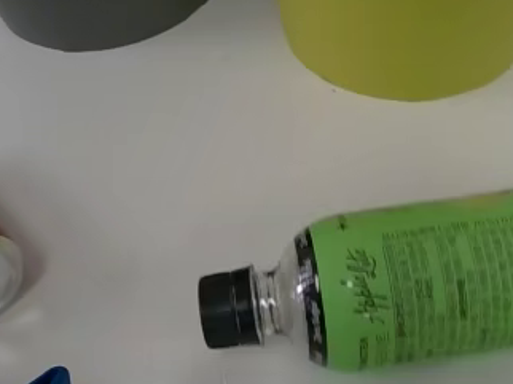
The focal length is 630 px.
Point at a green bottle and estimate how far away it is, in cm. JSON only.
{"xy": [416, 282], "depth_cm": 22.2}
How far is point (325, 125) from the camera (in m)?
0.345
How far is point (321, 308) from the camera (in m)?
0.224
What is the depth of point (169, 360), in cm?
26.8
